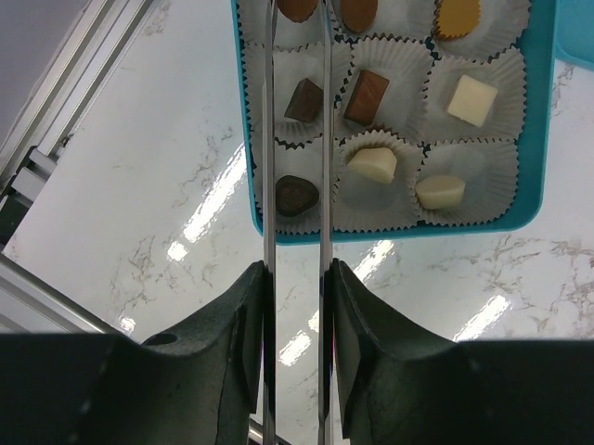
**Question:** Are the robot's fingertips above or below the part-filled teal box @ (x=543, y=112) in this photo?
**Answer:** below

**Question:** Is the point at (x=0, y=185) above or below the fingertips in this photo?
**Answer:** above

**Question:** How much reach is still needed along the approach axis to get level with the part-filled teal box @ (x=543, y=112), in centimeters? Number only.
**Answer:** 11.1

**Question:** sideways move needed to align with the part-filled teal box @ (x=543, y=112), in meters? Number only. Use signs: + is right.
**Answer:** +0.149

